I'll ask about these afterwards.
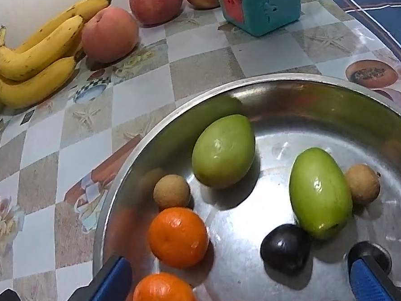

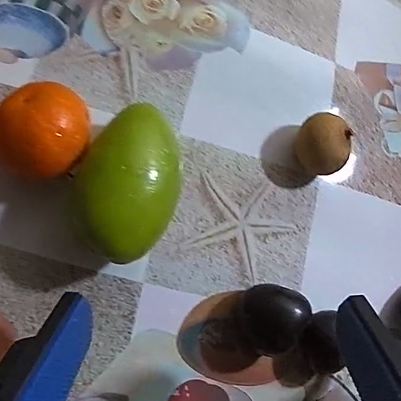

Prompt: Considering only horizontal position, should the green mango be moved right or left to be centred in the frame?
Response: right

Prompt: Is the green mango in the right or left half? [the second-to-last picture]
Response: right

